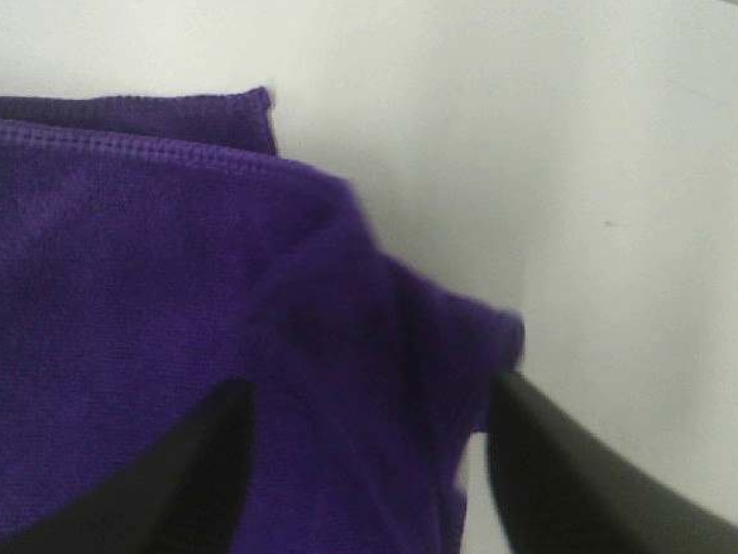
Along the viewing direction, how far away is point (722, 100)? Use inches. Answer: 7.5 inches.
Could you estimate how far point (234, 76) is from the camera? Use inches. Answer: 6.5 inches.
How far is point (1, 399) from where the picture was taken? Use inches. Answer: 6.0 inches.
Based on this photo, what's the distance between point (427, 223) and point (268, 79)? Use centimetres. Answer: 5.8 centimetres.
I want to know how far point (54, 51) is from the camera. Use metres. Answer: 0.159 metres.
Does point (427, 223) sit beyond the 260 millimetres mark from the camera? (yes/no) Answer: No.
